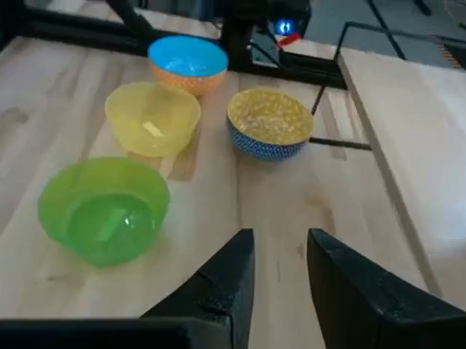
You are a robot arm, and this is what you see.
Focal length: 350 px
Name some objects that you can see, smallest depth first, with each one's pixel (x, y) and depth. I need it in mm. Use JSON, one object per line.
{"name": "green plastic bowl", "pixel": [107, 212], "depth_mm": 370}
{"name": "yellow plastic bowl", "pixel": [151, 120], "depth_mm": 467}
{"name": "yellow plastic bowl", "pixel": [195, 86], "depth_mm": 497}
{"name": "blue and orange bowl", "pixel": [264, 124], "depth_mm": 512}
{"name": "blue and orange bowl", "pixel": [197, 66], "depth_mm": 549}

